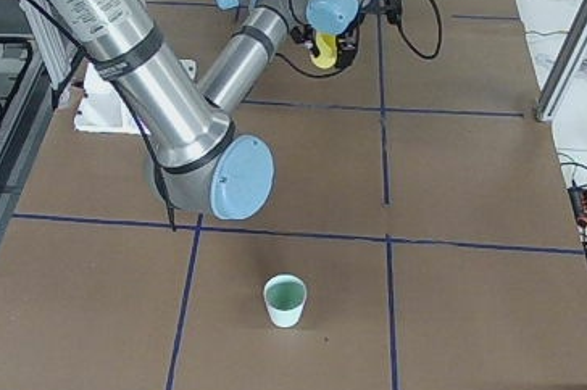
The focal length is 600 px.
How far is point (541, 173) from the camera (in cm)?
134.4
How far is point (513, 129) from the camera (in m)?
1.424
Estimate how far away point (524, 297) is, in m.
1.158
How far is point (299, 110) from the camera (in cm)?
145.9
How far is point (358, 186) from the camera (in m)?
1.316
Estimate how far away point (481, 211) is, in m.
1.278
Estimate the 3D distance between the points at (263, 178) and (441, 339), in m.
0.496
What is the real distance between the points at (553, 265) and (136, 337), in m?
0.835
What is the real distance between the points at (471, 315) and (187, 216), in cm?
60.8
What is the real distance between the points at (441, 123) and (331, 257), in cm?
49.0
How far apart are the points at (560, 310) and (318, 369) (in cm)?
48.6
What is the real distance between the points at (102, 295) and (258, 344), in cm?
32.3
